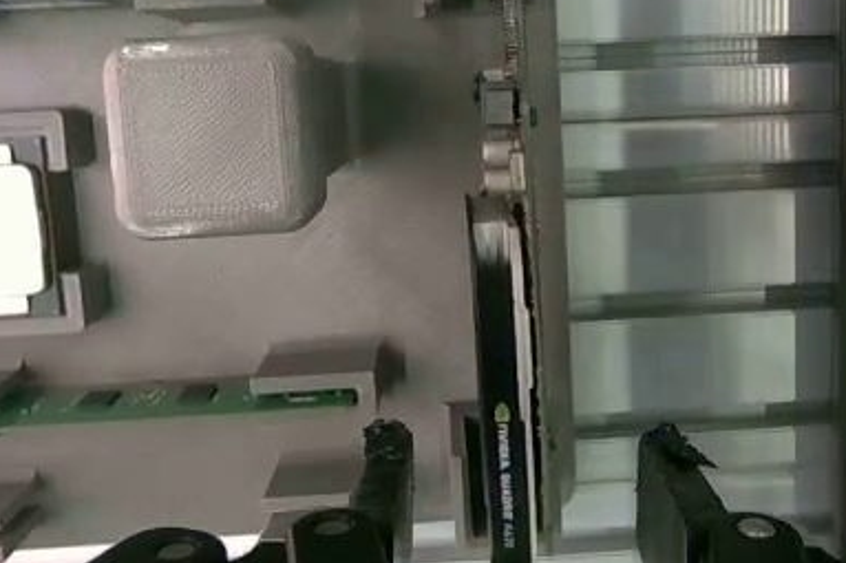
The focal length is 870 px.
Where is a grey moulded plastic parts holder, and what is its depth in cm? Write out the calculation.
Position in the image: (221, 122)
Endpoints: (219, 36), (229, 235)
Apparent span = sqrt((229 - 219)^2 + (235 - 36)^2) = 199 px
Real span ≈ 2.8 cm
Distance from the camera = focal length * real span / apparent span = 870 * 2.8 / 199 = 12.2 cm
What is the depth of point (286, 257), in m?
0.267
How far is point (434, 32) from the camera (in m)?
0.263
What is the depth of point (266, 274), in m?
0.268
